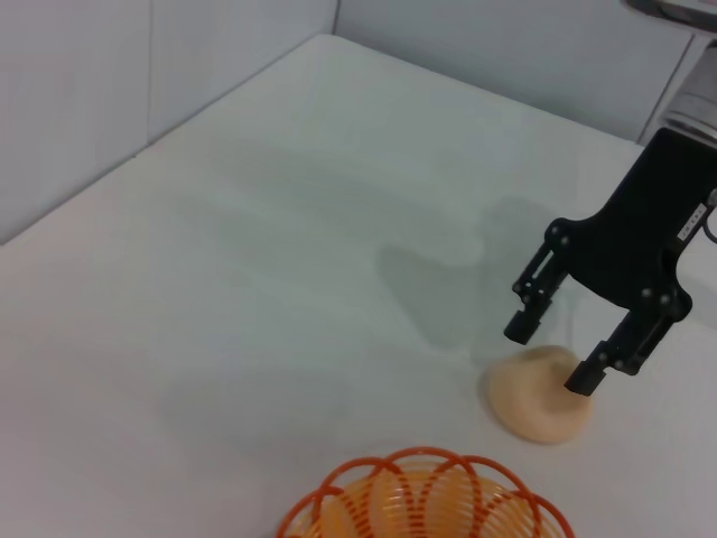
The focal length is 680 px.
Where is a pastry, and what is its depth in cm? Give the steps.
Pixel: (538, 392)
Edge pixels: (519, 353), (555, 444)
Apparent size = sqrt((555 - 519)**2 + (444 - 353)**2) = 98 px
Real size ~ 5.6 cm
Depth = focal length * real size / apparent size = 680 * 5.6 / 98 = 38.9 cm
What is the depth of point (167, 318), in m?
0.414
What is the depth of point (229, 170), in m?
0.551
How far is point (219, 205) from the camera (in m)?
0.513
